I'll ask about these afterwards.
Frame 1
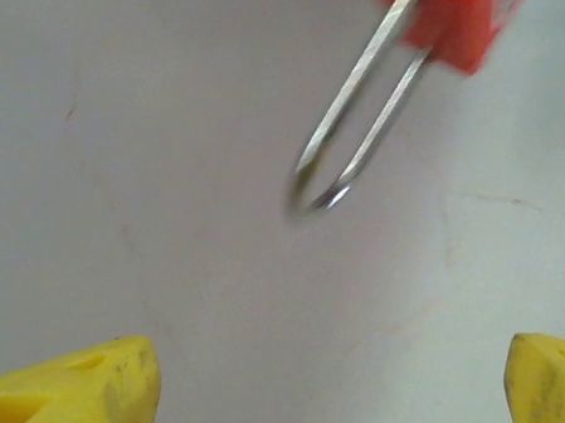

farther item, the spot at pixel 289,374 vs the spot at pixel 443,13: The spot at pixel 289,374
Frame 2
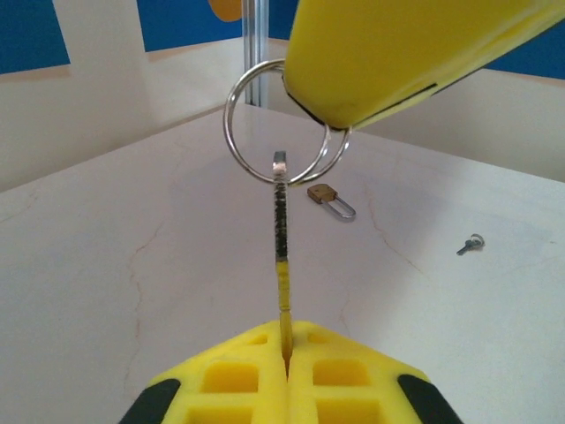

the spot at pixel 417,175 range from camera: 50.8 cm
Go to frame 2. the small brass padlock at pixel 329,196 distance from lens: 43.6 cm
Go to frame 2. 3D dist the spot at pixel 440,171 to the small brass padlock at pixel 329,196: 20.3 cm
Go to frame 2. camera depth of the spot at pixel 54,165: 49.7 cm
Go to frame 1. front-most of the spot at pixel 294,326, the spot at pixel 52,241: The spot at pixel 294,326
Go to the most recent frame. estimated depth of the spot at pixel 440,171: 52.1 cm
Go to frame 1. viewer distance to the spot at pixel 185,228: 28.3 cm
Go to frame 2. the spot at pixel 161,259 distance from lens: 34.1 cm
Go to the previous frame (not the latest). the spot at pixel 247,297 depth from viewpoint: 26.1 cm
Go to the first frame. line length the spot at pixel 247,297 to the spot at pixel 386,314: 7.2 cm
